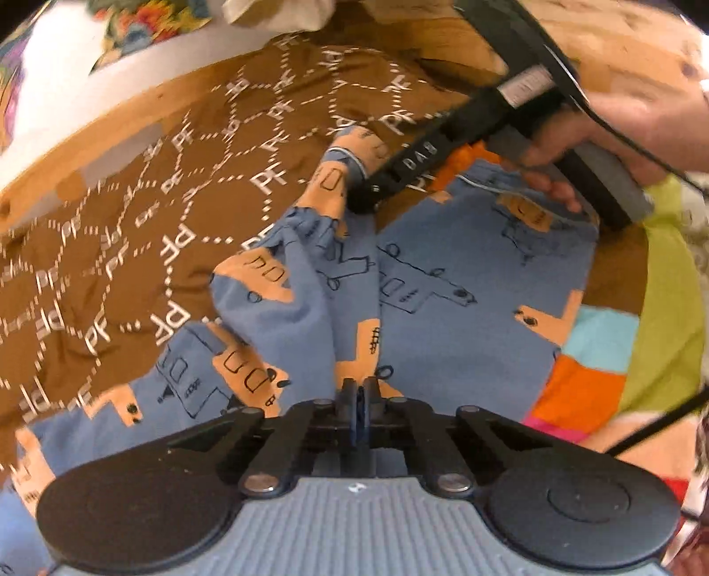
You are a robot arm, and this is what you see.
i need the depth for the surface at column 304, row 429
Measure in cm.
8.5 centimeters
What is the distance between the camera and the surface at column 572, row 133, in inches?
5.5 inches
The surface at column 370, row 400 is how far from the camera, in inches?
4.5 inches
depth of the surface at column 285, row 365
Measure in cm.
14.9 centimeters
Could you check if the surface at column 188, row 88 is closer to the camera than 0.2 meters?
No
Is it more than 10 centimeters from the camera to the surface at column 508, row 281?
Yes
